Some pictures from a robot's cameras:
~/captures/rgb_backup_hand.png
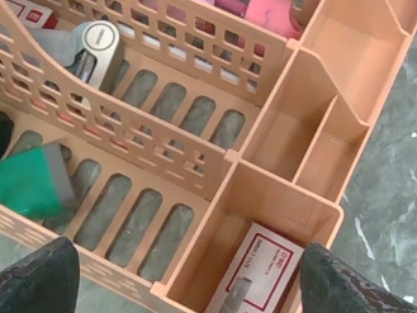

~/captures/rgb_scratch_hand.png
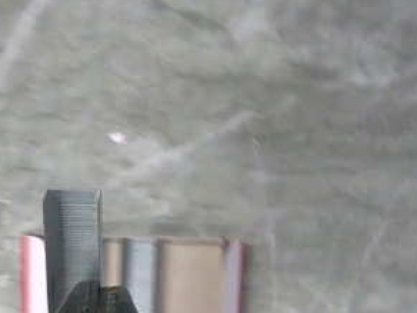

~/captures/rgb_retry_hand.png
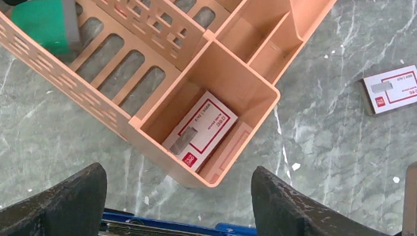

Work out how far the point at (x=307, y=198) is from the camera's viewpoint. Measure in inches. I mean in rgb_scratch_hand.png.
Its depth is about 8.5 inches.

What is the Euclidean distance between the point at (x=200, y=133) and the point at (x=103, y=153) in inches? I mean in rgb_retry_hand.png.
Approximately 3.4 inches.

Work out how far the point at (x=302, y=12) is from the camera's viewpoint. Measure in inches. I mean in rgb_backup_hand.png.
15.8 inches from the camera.

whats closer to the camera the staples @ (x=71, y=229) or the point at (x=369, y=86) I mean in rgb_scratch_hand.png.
Should be the staples @ (x=71, y=229).

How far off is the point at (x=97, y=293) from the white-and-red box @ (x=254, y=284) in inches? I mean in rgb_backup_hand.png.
4.0 inches or so.

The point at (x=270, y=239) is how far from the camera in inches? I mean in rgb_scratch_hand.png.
I'd estimate 8.5 inches.

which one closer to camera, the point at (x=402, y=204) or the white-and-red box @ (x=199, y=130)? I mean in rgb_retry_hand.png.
the white-and-red box @ (x=199, y=130)

